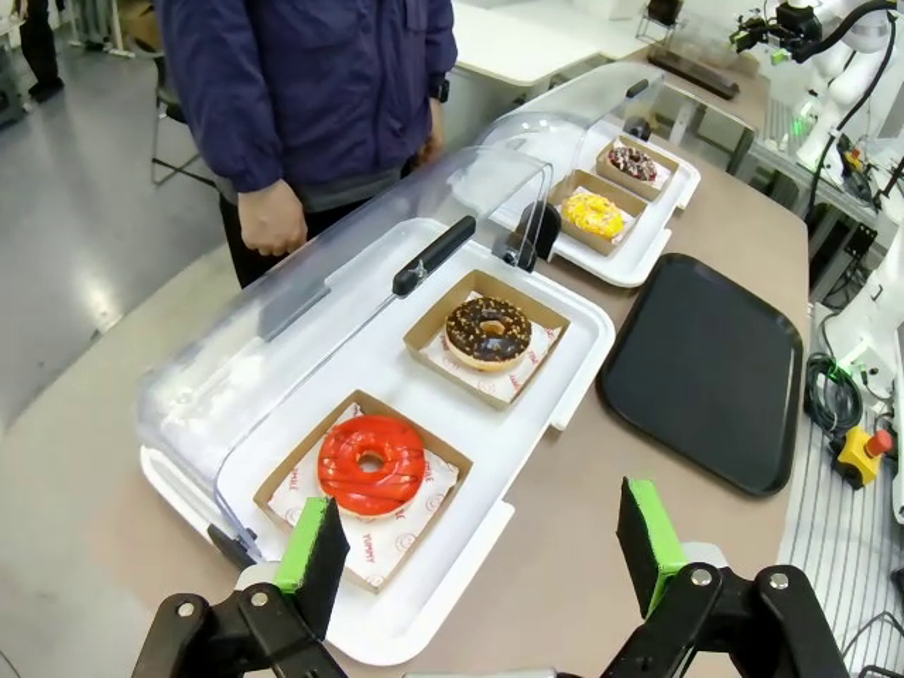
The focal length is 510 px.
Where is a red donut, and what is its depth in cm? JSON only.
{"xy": [384, 438], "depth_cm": 43.4}
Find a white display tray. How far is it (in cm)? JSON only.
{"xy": [384, 627], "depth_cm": 36.6}
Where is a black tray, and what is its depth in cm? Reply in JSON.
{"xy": [701, 370], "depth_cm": 58.5}
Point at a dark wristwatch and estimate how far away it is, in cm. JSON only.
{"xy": [438, 84], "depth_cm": 73.8}
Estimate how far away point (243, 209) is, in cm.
59.6
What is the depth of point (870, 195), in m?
1.303
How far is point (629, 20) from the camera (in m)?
1.666
